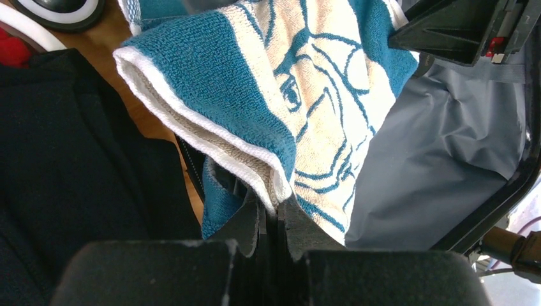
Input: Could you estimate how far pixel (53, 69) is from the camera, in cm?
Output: About 14.8 centimetres
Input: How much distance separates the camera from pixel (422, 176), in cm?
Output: About 39.9 centimetres
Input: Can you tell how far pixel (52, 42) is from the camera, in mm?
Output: About 150 millimetres
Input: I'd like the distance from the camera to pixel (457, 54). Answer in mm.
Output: About 254 millimetres
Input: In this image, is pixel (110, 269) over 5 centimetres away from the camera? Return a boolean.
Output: False
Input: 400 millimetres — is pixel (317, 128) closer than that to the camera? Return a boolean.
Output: True
